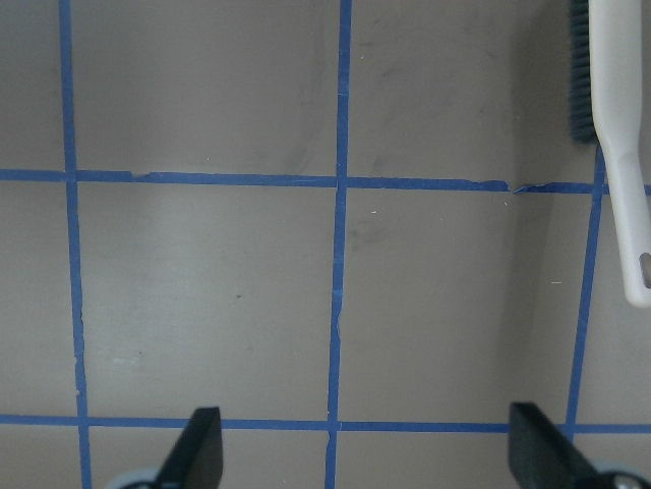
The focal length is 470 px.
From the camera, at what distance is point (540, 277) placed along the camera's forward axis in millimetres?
449

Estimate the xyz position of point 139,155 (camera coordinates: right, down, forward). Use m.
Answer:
(-0.173, -0.077, 0.424)

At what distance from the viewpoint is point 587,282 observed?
0.450 meters

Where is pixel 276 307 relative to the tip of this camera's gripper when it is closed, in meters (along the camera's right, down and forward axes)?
(-0.064, 0.003, 0.289)

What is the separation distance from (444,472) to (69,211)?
44.4 cm

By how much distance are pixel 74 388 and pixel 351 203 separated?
1.064 feet

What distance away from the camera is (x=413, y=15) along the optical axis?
0.410 meters

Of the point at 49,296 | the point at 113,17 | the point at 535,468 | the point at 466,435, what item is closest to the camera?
the point at 535,468

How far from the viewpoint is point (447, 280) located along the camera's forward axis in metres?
0.448

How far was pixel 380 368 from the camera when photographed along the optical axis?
460mm

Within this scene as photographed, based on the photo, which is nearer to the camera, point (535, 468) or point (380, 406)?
point (535, 468)

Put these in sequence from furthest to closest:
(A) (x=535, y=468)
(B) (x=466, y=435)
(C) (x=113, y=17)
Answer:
(B) (x=466, y=435)
(C) (x=113, y=17)
(A) (x=535, y=468)

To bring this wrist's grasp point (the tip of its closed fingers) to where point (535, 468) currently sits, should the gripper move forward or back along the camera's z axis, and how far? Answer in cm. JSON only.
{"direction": "back", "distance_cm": 3.4}

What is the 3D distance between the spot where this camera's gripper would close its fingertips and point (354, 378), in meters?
0.311

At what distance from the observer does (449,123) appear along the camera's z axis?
0.425 meters

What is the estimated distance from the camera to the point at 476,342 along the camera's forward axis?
458 millimetres

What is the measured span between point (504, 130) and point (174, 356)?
37.5 centimetres

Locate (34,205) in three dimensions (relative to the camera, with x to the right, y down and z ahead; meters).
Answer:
(-0.273, -0.033, 0.429)

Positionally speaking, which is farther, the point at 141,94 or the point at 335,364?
the point at 335,364

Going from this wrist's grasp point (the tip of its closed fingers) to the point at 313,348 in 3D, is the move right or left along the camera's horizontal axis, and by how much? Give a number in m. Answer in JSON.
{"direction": "left", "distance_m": 0.028}

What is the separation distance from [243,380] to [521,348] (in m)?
0.273

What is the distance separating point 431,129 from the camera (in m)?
0.426

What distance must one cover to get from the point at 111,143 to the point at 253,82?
0.457 feet

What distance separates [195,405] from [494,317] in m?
0.305

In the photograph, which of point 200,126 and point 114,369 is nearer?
point 200,126

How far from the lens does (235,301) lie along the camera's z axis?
447mm

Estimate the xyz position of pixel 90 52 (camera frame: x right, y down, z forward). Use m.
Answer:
(-0.211, -0.165, 0.408)
